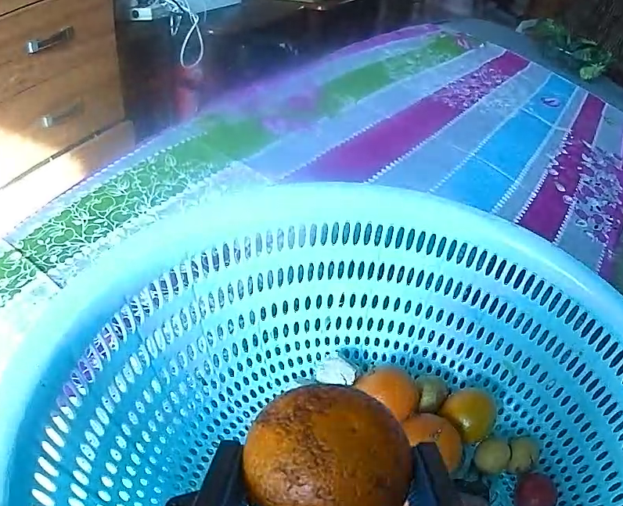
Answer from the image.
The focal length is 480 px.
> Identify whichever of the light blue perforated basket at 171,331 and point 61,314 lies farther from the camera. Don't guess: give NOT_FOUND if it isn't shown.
The light blue perforated basket at 171,331.
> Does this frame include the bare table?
Nope.
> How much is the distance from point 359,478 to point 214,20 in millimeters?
1357 mm.
